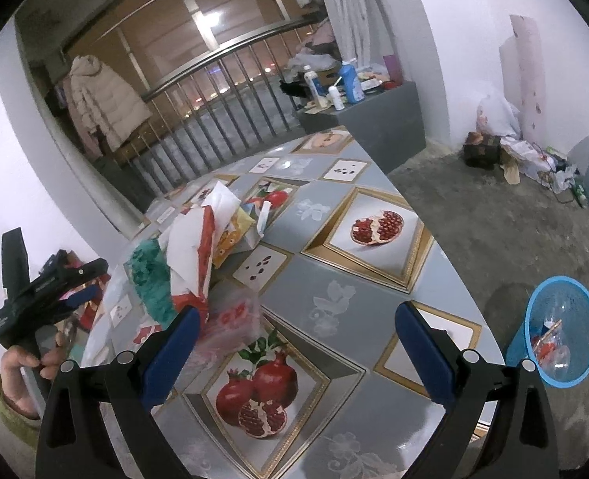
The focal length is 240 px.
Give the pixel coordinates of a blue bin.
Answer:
(560,330)

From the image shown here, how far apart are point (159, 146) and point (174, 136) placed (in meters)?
0.210

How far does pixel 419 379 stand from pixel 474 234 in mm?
800

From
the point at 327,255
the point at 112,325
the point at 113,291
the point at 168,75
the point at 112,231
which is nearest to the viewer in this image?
the point at 327,255

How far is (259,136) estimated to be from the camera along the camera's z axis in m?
2.279

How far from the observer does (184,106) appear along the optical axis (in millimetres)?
1917

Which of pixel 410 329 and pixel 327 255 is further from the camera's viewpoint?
pixel 327 255

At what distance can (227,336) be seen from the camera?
0.230m

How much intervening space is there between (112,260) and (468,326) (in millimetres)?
1622

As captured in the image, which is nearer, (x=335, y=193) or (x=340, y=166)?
(x=335, y=193)

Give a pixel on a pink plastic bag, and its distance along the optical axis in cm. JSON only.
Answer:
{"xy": [232, 322], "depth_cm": 23.6}

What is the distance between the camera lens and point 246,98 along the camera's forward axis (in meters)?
2.023

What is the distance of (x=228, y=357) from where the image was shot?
0.702 feet

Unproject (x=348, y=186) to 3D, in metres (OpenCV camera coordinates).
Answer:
(0.078, -0.077, 0.339)

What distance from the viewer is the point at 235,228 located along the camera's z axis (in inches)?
11.66

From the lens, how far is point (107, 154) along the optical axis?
1464 millimetres

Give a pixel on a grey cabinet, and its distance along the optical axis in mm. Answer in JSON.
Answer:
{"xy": [381, 114], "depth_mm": 941}

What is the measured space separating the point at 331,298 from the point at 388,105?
105.2cm

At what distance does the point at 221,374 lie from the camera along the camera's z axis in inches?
7.95

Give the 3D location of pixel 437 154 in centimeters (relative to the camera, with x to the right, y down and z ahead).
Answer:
(78.2, -46.7, 110.1)
